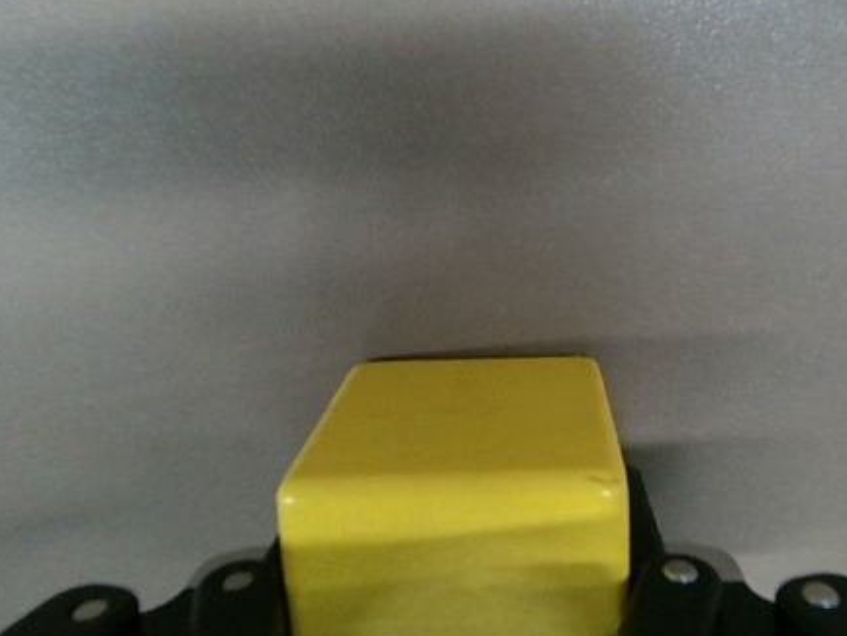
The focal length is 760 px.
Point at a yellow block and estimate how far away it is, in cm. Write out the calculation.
Position in the image: (455, 489)
Endpoints: (279, 526), (628, 526)
Size in pixels = 628 − 279 = 349 px
True size ≈ 4.9 cm
Distance from the camera = focal length × true size ÷ size in pixels = 760 × 4.9 ÷ 349 = 10.7 cm
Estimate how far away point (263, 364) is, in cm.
14.9
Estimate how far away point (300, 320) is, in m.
0.147
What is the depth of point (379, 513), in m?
0.105
